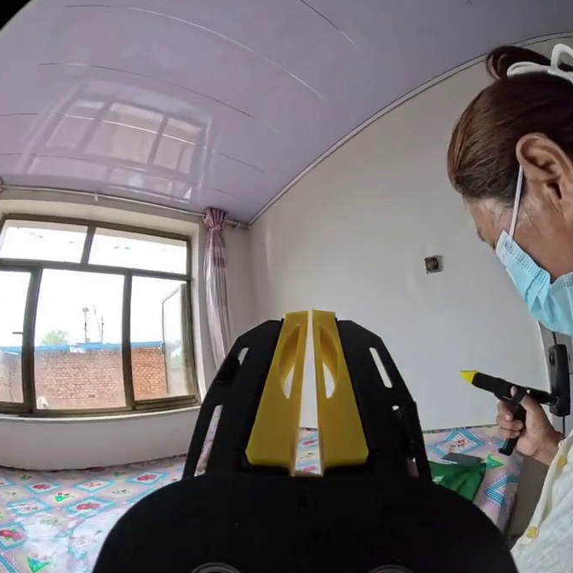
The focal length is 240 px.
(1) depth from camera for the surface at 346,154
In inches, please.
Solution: 69.2 in
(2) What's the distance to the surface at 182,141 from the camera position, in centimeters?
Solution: 168.7 cm
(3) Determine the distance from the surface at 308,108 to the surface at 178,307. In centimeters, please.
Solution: 224.6 cm
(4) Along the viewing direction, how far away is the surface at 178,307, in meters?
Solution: 2.505 m
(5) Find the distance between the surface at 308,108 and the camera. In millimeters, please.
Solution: 1487 mm
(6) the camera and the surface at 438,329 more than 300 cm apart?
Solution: no
